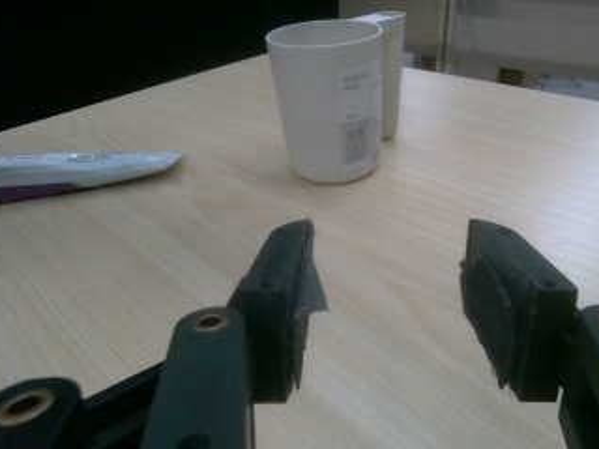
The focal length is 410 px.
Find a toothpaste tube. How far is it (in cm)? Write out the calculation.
Location: (58, 173)
Edge pixels: (65, 154), (70, 191)
Apparent size = sqrt((70 - 65)^2 + (191 - 154)^2) = 37 px
Actual size ≈ 2.8 cm
Distance from the camera = focal length * actual size / apparent size = 410 * 2.8 / 37 = 31.0 cm
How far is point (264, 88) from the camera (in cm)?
47.3
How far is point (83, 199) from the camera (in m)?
0.29
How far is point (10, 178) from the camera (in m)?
0.28
